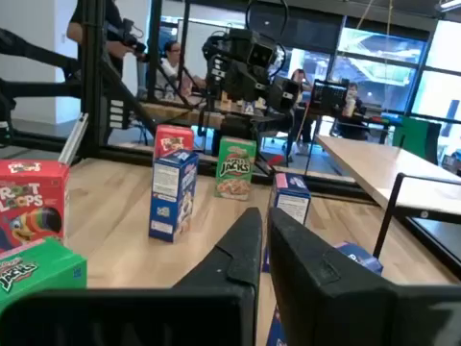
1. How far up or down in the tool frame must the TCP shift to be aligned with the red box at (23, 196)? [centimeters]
8.8 cm down
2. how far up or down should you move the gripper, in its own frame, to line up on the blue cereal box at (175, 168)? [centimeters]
9.3 cm down
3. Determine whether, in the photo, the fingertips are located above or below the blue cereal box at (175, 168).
below
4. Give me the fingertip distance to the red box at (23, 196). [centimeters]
33.0 cm
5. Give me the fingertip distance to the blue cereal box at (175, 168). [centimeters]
33.5 cm
